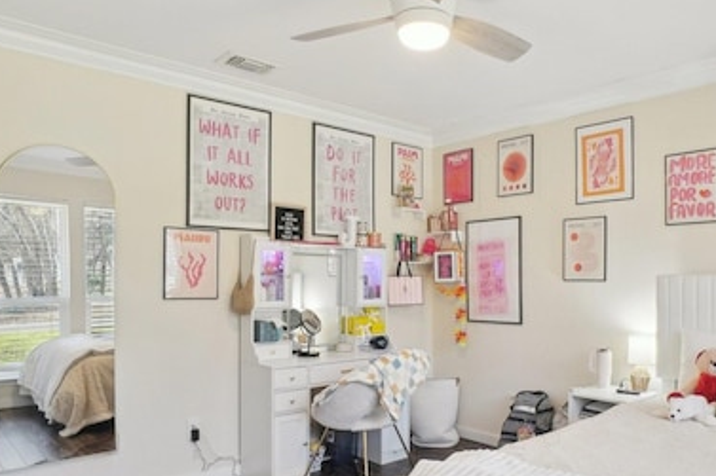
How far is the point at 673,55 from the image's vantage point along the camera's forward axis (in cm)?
310

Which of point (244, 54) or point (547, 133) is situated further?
point (547, 133)

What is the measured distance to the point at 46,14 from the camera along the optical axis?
123 inches

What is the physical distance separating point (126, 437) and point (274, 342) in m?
1.00

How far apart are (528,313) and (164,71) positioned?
9.50 feet

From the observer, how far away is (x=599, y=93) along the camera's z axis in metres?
3.69

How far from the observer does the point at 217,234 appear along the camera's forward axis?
12.8 ft

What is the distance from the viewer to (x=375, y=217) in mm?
4662

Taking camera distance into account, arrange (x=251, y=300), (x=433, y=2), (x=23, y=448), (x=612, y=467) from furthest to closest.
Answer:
(x=251, y=300) > (x=23, y=448) > (x=433, y=2) > (x=612, y=467)

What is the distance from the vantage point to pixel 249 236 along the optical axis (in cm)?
397

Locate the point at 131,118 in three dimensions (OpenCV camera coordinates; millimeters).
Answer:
(-1280, -683, 3683)

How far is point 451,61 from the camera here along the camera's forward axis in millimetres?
3415

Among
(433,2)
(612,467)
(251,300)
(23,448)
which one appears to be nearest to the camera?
(612,467)

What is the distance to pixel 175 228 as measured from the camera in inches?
148

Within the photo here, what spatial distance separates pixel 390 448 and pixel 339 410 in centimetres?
83

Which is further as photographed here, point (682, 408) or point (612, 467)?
point (682, 408)

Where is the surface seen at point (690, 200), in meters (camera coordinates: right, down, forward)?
(2.02, -0.24, 3.21)

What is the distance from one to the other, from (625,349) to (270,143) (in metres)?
2.79

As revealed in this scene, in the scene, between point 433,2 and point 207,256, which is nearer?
point 433,2

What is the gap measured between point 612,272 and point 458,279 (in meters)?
1.33

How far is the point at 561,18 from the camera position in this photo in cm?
274

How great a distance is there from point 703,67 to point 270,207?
9.50 feet

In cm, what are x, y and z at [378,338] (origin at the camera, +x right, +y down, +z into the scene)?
(17, 77, 429)
